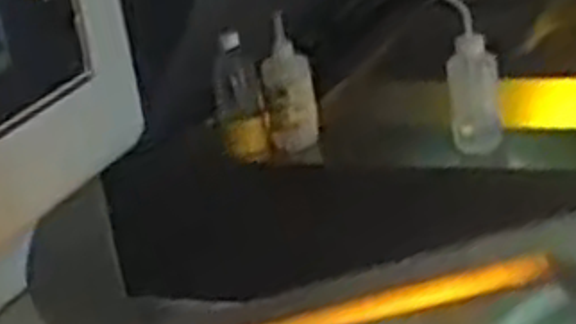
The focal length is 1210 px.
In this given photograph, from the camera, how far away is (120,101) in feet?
4.45

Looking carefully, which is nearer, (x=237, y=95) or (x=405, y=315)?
(x=405, y=315)

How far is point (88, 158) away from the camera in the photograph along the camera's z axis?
4.386 feet

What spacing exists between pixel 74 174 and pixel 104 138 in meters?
0.05

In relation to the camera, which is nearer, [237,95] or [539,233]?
[539,233]

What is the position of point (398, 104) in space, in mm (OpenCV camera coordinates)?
(188, -98, 2054)

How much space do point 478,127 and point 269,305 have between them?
548 mm

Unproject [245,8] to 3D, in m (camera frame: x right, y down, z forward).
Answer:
(-0.066, -0.242, 1.917)

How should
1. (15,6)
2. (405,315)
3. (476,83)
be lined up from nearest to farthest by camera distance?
(15,6) < (405,315) < (476,83)

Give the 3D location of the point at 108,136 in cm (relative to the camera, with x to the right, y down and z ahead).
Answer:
(-19.9, -2.7, 135.5)

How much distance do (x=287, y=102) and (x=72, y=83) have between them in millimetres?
714

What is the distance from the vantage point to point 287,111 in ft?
6.49

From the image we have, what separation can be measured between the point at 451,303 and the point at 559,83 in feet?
5.37

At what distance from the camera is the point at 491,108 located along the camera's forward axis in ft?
6.10

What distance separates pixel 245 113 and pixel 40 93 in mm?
813

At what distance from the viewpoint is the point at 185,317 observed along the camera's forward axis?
1.52 meters

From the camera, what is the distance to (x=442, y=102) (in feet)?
6.25

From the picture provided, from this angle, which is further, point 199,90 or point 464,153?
point 199,90

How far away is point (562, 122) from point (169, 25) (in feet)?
3.75

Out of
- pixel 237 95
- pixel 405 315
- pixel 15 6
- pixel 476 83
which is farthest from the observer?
pixel 237 95

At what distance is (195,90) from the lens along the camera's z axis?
81.56 inches

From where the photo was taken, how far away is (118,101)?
135.7 cm

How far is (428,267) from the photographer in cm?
131.2
